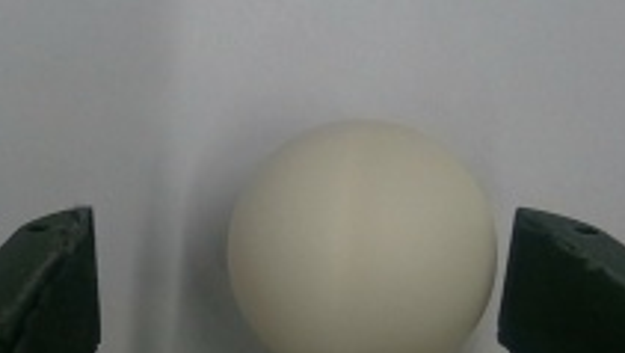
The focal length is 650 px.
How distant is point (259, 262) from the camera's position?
9.0 cm

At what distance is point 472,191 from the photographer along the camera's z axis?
0.094 meters

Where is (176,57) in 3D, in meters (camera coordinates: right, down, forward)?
(-0.027, -0.023, 0.127)

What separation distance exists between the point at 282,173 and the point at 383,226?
0.054 ft

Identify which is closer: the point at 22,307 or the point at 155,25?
the point at 22,307

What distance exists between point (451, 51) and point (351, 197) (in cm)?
5.6

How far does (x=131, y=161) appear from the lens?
12.4cm

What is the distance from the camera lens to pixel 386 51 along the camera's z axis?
5.10 inches

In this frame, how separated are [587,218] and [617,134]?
0.017 m

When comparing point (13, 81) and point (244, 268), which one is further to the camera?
point (13, 81)

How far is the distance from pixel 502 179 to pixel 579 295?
48 mm

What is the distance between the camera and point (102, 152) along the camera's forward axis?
0.406 feet

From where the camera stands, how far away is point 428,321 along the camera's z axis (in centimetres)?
8.9

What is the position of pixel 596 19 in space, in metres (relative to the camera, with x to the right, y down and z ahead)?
(0.054, -0.030, 0.132)

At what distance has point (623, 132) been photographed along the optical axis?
0.424 ft

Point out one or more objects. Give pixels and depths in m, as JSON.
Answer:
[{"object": "cream-white ball", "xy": [359, 256], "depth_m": 0.085}]

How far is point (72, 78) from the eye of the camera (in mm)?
125

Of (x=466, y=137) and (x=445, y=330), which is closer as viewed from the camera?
(x=445, y=330)
